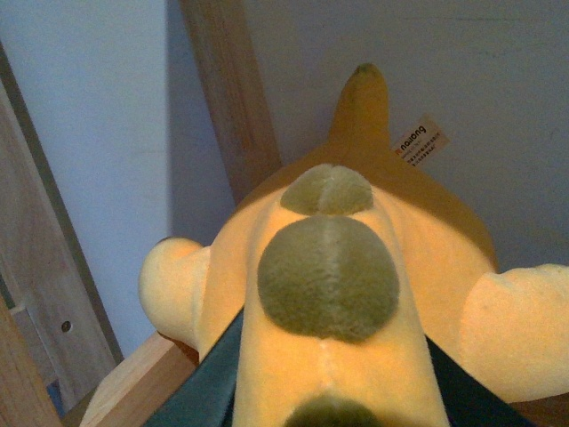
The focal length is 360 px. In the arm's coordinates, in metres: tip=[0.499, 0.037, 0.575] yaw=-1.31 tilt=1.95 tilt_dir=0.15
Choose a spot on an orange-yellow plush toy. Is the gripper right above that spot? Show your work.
Orange-yellow plush toy: at (356, 294)
Spot straight below the gripper: (311, 296)
Error right in the image ≈ 0.008 m
Error up in the image ≈ -0.037 m
Image right, in the arm's axes = (cos(yaw), sin(yaw)) = (cos(-1.31), sin(-1.31)) = (0.258, -0.966)
Image up, in the arm's axes = (-sin(yaw), cos(yaw)) = (0.966, 0.258)
Move = error right × image right + error up × image up = 0.008 × (0.258, -0.966) + (-0.037) × (0.966, 0.258) = (-0.034, -0.017) m
Goal = tip + move = (0.499, 0.037) + (-0.034, -0.017) = (0.465, 0.020) m
Length of the move = √((-0.034)² + (-0.017)²) = 0.038 m
Lined up (within 0.02 m)? 0.038 ≥ 0.02, so no
